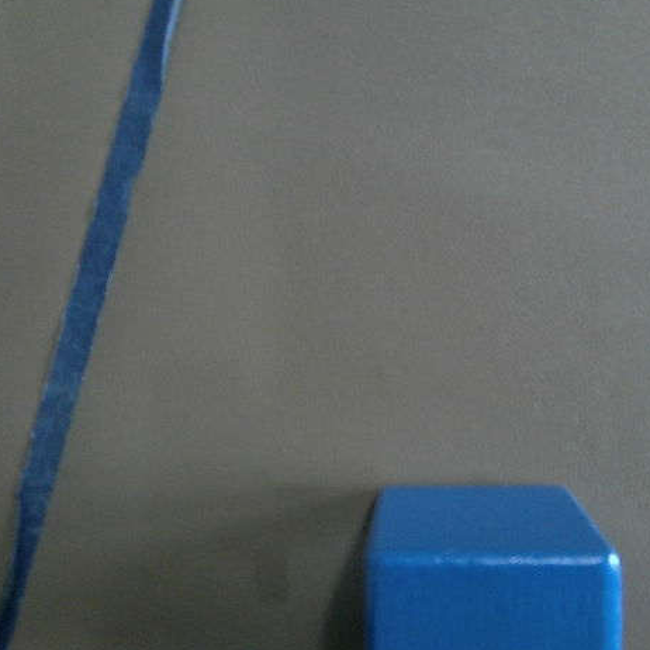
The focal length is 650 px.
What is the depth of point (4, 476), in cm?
18.1
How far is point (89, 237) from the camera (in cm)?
17.9
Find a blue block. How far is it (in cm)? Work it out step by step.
Position in the image: (504, 569)
Edges: (366, 570), (619, 570)
Apparent size = 619 - 366 = 253 px
Actual size ≈ 5.1 cm
Distance from the camera = focal length * actual size / apparent size = 650 * 5.1 / 253 = 13.1 cm
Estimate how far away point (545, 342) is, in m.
0.175
